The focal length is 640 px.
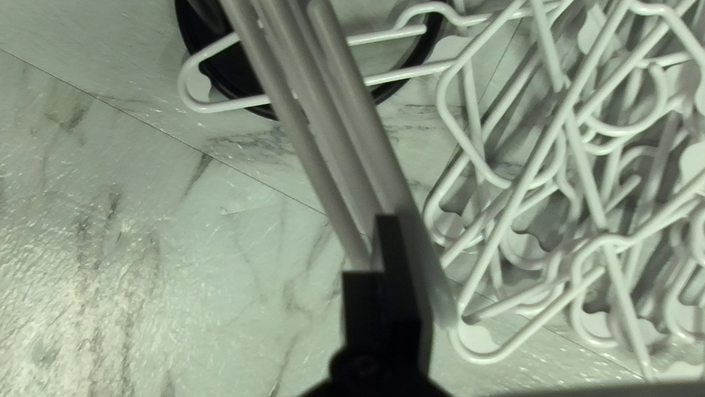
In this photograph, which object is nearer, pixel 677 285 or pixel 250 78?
pixel 677 285

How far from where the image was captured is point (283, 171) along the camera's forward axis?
393 millimetres

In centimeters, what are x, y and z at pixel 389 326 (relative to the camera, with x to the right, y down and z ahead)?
(0.6, 2.2, 11.2)

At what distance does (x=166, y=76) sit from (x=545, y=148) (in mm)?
223

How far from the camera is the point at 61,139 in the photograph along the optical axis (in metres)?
0.398

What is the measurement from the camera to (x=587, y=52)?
0.382m

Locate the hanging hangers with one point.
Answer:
[363, 116]

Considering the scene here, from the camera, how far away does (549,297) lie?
0.376 metres

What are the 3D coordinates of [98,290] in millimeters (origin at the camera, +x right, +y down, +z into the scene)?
(-153, 55, 389)

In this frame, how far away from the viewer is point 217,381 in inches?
15.05

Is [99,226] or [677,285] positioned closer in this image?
[677,285]

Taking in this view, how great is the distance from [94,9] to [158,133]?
8.6cm

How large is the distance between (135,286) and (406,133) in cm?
18.5

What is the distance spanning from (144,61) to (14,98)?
8.4 centimetres

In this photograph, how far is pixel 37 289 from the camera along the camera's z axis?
1.280 ft

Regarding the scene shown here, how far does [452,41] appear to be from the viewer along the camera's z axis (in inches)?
15.46

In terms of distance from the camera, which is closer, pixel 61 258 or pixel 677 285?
pixel 677 285

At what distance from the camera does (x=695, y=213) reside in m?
0.361
